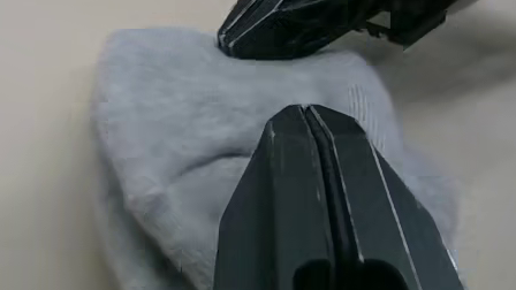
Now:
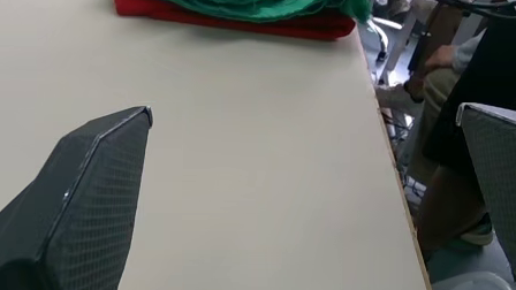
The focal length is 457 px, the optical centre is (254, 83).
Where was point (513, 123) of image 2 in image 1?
on the gripper
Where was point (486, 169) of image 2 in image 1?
on the gripper
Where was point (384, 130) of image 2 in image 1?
out of view
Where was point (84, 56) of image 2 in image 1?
out of view
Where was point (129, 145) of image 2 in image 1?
on the gripper
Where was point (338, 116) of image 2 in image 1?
out of view
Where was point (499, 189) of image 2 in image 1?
on the gripper
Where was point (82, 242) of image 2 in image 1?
on the gripper
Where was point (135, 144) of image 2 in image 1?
on the gripper
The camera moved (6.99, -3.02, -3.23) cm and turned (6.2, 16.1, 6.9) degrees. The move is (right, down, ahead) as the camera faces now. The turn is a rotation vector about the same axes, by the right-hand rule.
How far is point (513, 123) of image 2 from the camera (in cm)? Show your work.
In image 1: it moves with the camera, so can't triangulate
Depth ≈ 8.2 cm
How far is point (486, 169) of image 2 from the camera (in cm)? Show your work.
In image 1: it moves with the camera, so can't triangulate
Depth ≈ 9.1 cm
